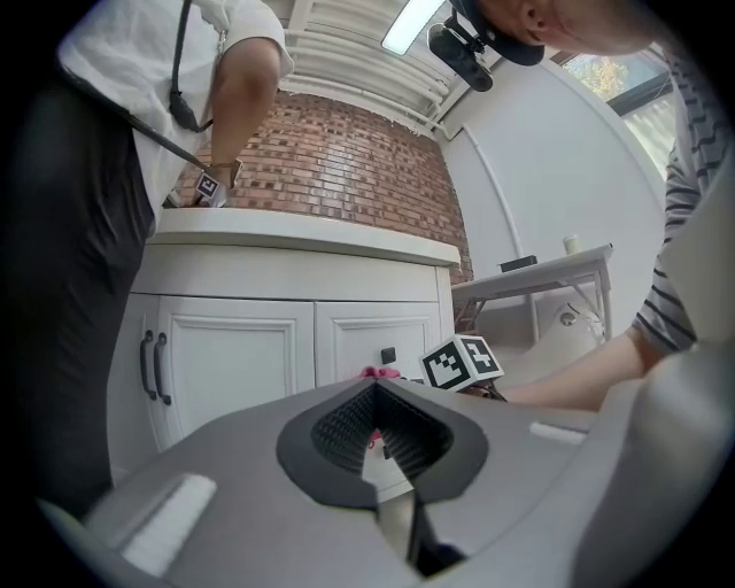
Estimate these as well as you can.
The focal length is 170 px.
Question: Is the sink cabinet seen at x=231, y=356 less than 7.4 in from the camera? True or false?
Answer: false

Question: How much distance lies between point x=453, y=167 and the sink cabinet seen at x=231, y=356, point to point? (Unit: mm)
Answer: 1955

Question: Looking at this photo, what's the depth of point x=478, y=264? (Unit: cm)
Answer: 115.9

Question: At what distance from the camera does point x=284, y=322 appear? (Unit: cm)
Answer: 27.7

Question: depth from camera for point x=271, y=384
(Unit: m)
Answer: 0.252

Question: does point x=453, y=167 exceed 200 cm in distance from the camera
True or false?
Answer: false

